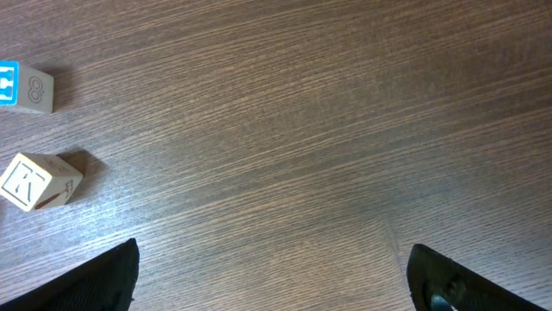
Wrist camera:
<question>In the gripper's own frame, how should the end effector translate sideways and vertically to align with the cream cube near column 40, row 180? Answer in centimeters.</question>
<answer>left 15.6 cm, down 2.1 cm</answer>
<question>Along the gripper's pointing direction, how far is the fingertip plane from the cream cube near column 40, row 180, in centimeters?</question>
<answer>roughly 8.8 cm</answer>
